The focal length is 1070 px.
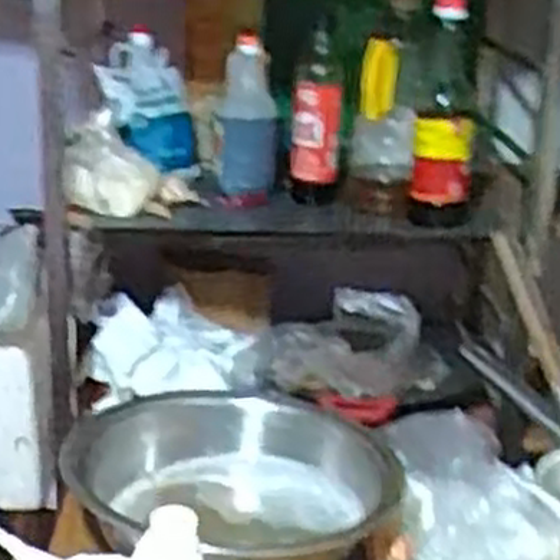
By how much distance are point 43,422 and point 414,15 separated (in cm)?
75.7

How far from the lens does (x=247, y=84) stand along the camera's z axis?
1568 millimetres

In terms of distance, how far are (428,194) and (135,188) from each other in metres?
0.385

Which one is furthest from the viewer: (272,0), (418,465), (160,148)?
(272,0)

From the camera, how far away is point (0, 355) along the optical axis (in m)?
1.430

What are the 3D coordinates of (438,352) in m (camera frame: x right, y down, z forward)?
(0.245, 0.115, 1.676)

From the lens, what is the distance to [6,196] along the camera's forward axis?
78.46 inches

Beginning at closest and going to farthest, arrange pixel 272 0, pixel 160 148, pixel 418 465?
pixel 418 465, pixel 160 148, pixel 272 0

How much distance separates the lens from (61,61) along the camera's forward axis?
5.053 feet

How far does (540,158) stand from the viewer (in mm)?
1577

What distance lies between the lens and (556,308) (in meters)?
2.116

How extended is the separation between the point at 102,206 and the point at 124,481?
470mm

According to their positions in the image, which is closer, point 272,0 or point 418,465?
point 418,465

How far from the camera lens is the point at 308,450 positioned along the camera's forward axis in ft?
3.741

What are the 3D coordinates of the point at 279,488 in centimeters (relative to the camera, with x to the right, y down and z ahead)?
(-0.1, 22.0, 111.1)

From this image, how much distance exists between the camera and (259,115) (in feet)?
5.140

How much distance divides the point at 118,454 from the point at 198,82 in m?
1.074

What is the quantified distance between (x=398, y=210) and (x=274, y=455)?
1.513 feet

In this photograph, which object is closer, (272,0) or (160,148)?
(160,148)

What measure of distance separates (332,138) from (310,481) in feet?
1.937

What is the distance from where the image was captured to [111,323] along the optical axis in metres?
1.671

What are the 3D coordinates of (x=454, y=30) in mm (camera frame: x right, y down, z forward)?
(225, -319, 1460)
